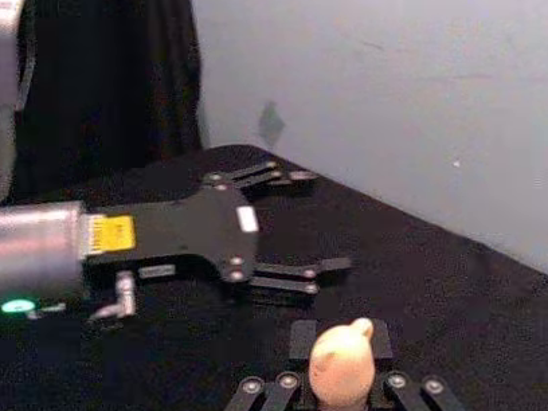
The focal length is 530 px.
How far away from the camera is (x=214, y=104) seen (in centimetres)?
92.3

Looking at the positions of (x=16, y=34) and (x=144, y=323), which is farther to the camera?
(x=144, y=323)

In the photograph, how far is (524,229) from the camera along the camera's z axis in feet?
1.60

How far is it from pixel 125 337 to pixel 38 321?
8.6cm

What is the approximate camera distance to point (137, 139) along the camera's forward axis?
973 mm

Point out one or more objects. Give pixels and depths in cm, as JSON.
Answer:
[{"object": "knob", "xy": [341, 359], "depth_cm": 12.9}]

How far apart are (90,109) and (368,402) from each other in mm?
866

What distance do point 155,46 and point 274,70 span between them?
25.1 cm

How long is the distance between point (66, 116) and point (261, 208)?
0.44 m

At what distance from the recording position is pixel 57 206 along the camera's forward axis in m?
0.31

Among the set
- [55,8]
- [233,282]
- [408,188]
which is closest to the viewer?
[233,282]

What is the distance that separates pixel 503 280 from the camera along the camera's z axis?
0.47 metres

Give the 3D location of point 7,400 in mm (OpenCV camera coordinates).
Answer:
(-186, 137, 394)

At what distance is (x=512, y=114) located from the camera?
45.7cm

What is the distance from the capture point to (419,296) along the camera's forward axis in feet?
1.51

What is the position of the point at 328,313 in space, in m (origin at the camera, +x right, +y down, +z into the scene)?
(0.047, 0.091, 0.453)

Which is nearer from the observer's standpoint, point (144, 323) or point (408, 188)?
point (144, 323)

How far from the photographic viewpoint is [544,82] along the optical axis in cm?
42.3
